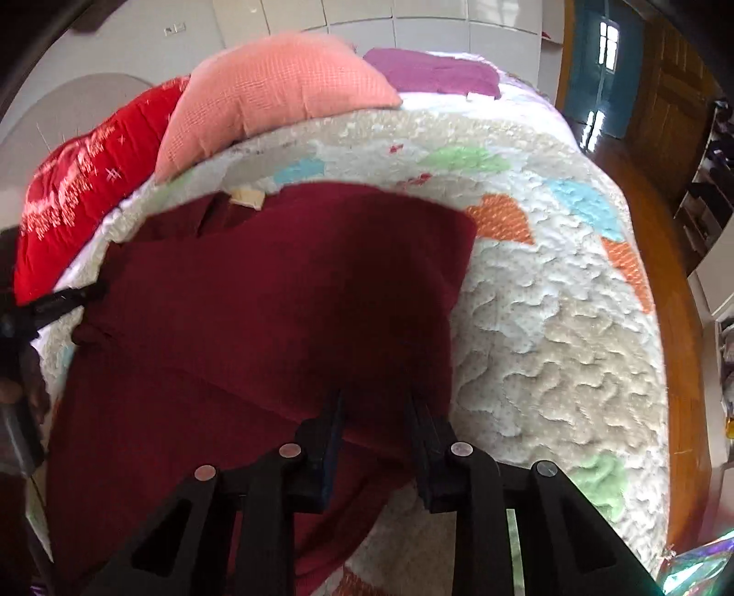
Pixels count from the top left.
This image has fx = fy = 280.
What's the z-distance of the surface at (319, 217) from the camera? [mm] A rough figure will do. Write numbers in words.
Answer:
one hundred sixty-five millimetres
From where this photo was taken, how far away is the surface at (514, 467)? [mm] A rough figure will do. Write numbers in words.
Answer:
sixty-nine millimetres
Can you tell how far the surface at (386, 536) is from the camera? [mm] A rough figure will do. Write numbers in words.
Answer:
one hundred two millimetres
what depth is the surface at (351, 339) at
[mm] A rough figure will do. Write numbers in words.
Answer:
one hundred thirty-one millimetres
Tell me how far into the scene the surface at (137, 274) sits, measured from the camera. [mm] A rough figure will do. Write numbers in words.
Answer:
one hundred eighty-seven millimetres
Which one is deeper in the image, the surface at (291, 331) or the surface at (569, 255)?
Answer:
the surface at (569, 255)
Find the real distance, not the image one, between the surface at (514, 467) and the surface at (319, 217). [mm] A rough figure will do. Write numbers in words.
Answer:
one hundred sixty-two millimetres
